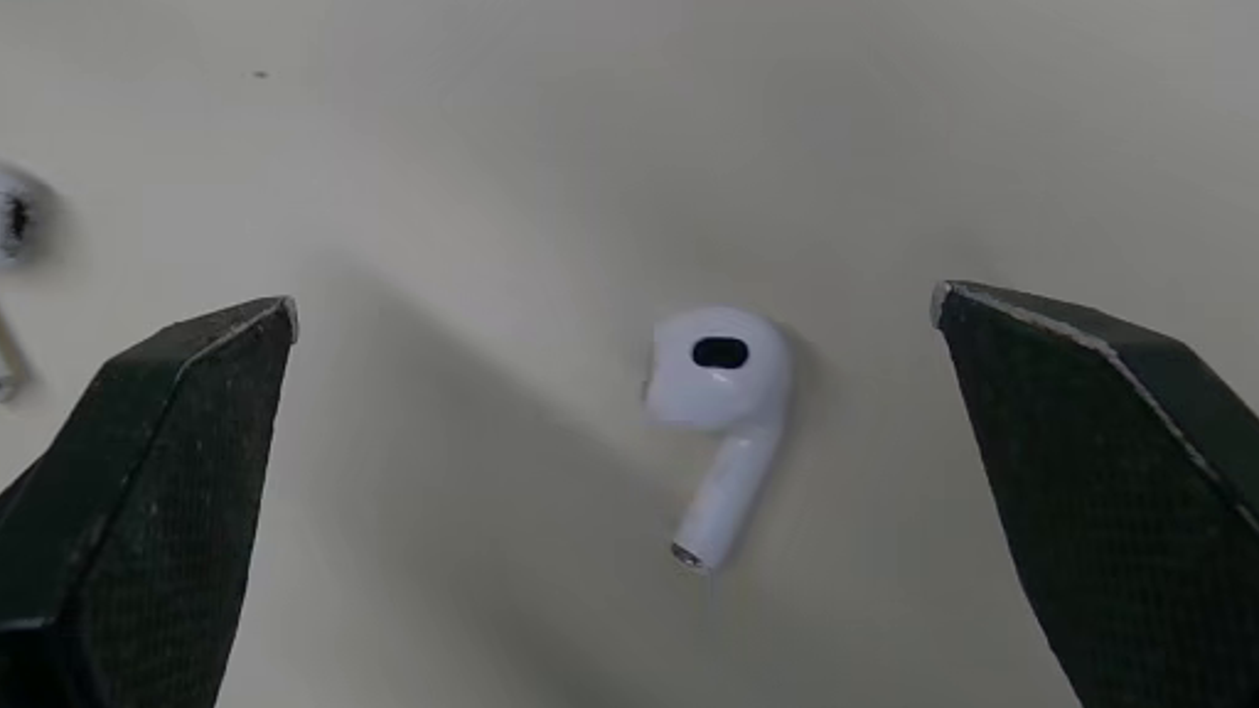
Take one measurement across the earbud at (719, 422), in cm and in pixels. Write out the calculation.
Physical size: about 3.1 cm
Opposite edges: (719, 308), (719, 566)
Size in pixels = 566 - 308 = 258 px
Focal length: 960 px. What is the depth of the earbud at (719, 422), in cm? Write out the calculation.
Depth = focal length * physical size / size in pixels = 960 * 3.1 / 258 = 11.5 cm
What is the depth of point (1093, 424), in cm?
7.4
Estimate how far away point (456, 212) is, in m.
0.127
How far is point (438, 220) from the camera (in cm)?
12.7
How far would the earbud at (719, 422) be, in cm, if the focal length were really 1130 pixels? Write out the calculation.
Depth = focal length * physical size / size in pixels = 1130 * 3.1 / 258 = 13.6 cm
